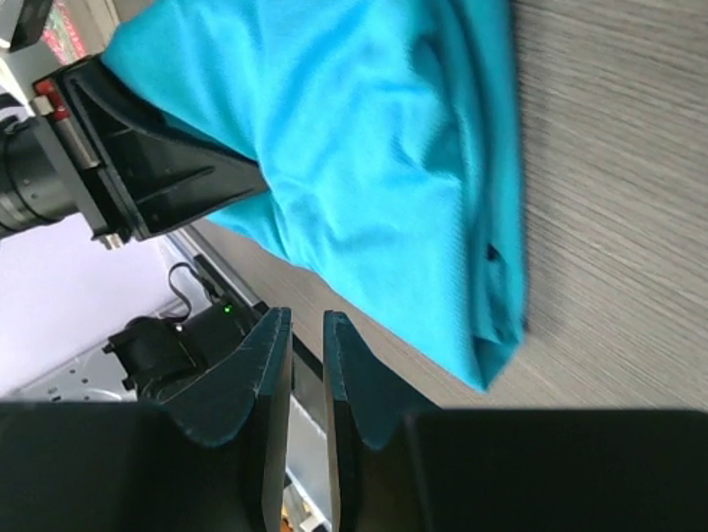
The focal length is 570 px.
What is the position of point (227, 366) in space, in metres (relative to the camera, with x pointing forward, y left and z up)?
(0.100, 0.023, -0.018)

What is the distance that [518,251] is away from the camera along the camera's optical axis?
210 mm

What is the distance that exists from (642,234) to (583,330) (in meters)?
0.054

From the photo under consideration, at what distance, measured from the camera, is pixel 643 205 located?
16.5 cm

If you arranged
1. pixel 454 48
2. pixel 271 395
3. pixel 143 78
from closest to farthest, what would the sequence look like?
pixel 271 395 → pixel 454 48 → pixel 143 78

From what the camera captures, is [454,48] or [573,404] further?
[573,404]

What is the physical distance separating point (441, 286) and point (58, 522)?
19.9cm

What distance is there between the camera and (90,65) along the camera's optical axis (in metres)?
0.278

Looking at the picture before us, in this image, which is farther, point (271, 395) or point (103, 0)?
point (103, 0)

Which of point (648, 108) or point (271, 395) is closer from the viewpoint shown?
point (271, 395)

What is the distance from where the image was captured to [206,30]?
0.256 metres

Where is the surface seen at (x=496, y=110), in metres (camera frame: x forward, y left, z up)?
(0.181, -0.045, 0.050)

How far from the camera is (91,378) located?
541 millimetres

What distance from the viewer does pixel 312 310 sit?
448 millimetres

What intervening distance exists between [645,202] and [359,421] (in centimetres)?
12.8

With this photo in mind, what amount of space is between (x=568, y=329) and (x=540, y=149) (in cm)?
7.4

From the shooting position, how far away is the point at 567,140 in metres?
0.174

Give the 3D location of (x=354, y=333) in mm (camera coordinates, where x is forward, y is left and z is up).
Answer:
(123, 0, -15)

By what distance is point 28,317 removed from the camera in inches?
32.27

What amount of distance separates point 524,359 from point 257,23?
0.185 m

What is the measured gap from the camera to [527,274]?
0.726 ft

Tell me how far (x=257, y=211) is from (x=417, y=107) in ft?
0.555

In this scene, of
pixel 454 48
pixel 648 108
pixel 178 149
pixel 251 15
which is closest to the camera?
pixel 648 108
